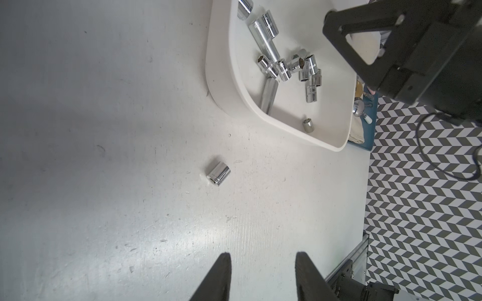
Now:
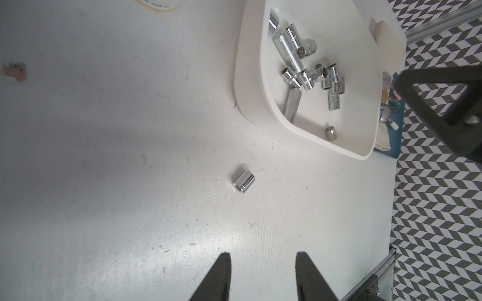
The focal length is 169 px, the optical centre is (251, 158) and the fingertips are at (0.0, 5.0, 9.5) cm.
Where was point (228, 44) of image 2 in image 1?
[198, 27]
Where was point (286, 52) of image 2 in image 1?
[262, 40]
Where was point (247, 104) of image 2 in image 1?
[220, 92]
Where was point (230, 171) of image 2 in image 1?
[203, 163]
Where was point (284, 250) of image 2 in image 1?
[263, 242]
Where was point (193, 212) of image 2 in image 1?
[163, 207]
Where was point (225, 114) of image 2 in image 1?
[196, 103]
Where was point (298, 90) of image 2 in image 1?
[274, 80]
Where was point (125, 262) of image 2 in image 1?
[83, 264]
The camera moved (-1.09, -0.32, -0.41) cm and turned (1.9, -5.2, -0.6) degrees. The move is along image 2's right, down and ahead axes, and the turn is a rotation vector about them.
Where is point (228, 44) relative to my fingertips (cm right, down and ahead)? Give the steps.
Same point in image 1: (198, 27)
Lens distortion: small, but non-square pixels can throw off triangulation
Depth by eye: about 18.3 cm
Right of the camera: about -2.5 cm
Down from the camera: about -11.6 cm
From the fingertips = (right, down, depth) - fingertips = (-2.5, -11.6, 18.3) - (0.0, 5.0, 9.5) = (-2.5, -16.6, 8.8) cm
If I closed now, would that point be between the fingertips? no
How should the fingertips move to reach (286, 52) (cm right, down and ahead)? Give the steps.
Same point in image 1: (262, 40)
Lens distortion: small
Without the rotation = (262, 40) rotated by (-1.9, 5.2, 0.6) degrees = (278, 47)
Parallax in x = 278 - 286 = -8 px, too small to triangulate
Depth by eye: about 22.9 cm
Right of the camera: about 4.8 cm
Down from the camera: about -13.5 cm
From the fingertips = (right, down, depth) - fingertips = (4.8, -13.5, 22.9) - (0.0, 5.0, 9.5) = (4.8, -18.5, 13.4) cm
If I closed now, would that point be between the fingertips? no
